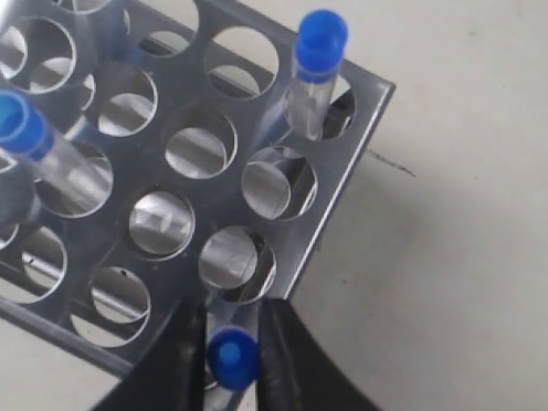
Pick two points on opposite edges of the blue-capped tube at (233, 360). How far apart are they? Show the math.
Actual span ≈ 1.2 cm
Opposite edges: (233, 327), (233, 390)
Span in the image = 390 − 327 = 63 px
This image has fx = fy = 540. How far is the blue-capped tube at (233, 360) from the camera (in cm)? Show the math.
Distance from the camera = focal length × actual span ÷ span in the image = 540 × 1.2 ÷ 63 = 10.3 cm
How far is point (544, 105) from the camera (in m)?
0.257
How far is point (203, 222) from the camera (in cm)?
15.2
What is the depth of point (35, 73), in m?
0.158
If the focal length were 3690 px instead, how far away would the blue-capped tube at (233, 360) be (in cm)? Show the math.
Distance from the camera = focal length × actual span ÷ span in the image = 3690 × 1.2 ÷ 63 = 70.3 cm
